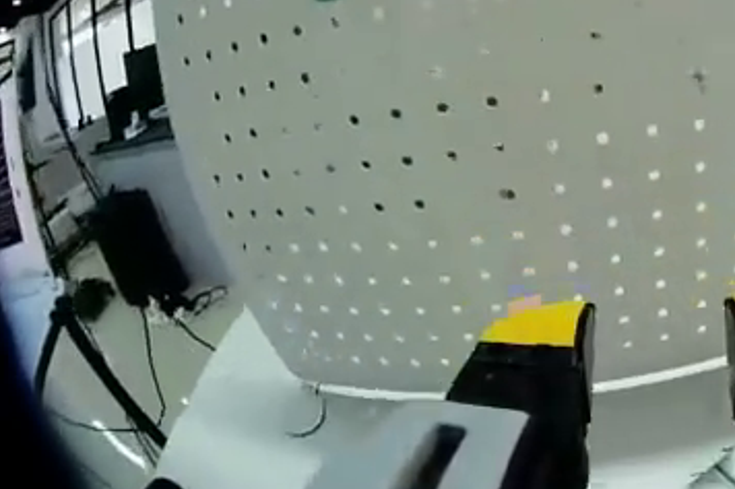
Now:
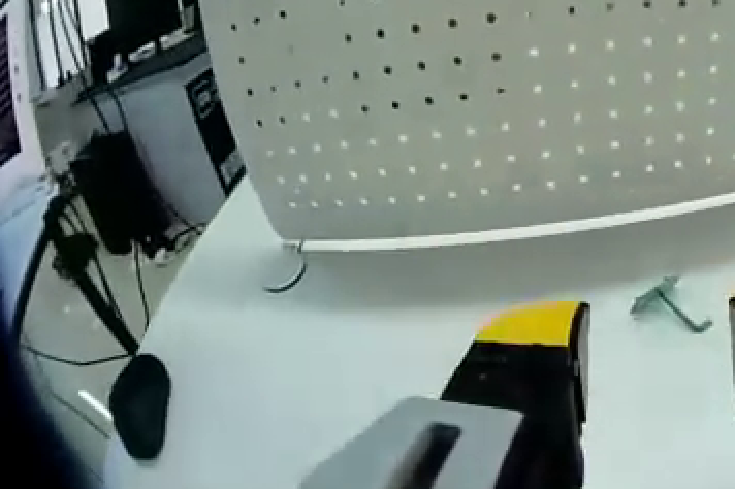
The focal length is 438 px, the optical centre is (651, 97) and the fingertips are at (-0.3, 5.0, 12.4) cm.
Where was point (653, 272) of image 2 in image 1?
[708, 441]
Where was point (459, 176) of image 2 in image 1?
[476, 320]
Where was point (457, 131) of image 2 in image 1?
[470, 275]
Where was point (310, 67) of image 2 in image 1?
[294, 198]
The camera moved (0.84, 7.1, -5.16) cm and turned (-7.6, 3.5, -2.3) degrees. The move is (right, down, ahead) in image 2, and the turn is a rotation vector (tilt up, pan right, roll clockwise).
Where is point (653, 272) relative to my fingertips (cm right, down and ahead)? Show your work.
In image 1: (708, 441)
Lens distortion: too large to triangulate
Estimated depth ~ 30.0 cm
Right of the camera ~ 0.1 cm
Down from the camera ~ 12.8 cm
Offset = (right, down, depth) - fingertips = (0.1, 12.8, 30.0) - (-0.3, 5.0, 12.4) = (0.4, 7.8, 17.6) cm
If I closed now, would that point be between the fingertips? no
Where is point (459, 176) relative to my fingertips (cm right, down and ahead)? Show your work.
In image 1: (476, 320)
Lens distortion: too large to triangulate
Estimated depth ~ 29.9 cm
Right of the camera ~ -14.3 cm
Down from the camera ~ 5.9 cm
Offset = (right, down, depth) - fingertips = (-14.3, 5.9, 29.9) - (-0.3, 5.0, 12.4) = (-14.0, 0.9, 17.5) cm
If I closed now, would that point be between the fingertips? no
